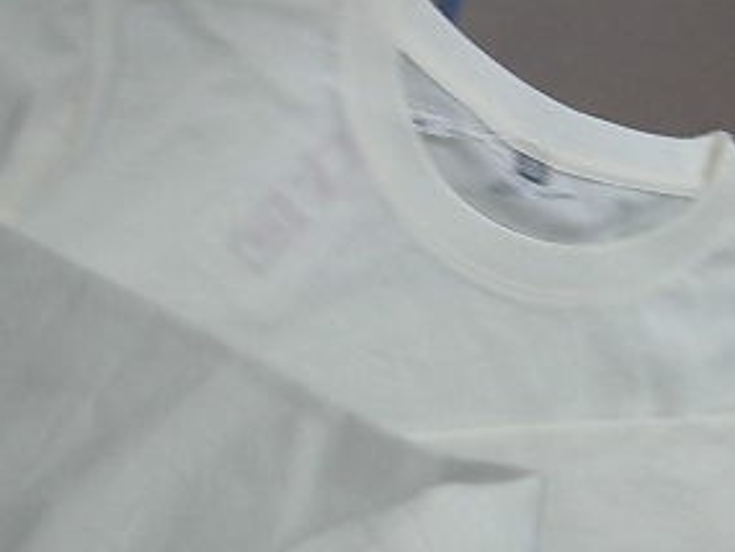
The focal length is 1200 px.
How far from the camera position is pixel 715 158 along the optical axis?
53.1 cm

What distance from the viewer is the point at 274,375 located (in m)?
0.443

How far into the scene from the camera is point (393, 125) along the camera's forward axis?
477mm

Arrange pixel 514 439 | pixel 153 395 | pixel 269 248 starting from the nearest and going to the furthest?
pixel 153 395 → pixel 269 248 → pixel 514 439

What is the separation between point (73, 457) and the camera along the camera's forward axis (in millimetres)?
409

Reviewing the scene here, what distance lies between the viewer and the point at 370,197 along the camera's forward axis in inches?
18.57

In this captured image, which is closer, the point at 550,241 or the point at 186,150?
the point at 186,150

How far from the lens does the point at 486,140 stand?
1.609 feet

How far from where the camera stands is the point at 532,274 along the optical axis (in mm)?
495

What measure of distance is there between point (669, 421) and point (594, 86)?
14.6 centimetres

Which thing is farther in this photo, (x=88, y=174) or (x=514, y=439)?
(x=514, y=439)

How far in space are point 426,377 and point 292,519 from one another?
0.266ft

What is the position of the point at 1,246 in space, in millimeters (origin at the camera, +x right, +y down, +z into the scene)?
(-127, -10, 416)

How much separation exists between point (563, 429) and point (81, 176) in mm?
218

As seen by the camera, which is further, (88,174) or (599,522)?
(599,522)

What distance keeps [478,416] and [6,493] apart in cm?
18.4

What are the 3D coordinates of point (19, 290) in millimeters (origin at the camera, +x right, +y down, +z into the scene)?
(-121, 5, 416)

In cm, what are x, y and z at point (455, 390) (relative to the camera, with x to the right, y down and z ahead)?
(3.5, 4.5, 47.9)

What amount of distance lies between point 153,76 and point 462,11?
133mm

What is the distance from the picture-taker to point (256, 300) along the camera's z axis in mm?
452

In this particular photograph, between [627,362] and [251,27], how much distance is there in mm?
209

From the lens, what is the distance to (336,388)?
0.461 meters

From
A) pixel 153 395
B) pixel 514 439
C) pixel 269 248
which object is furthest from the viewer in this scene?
pixel 514 439
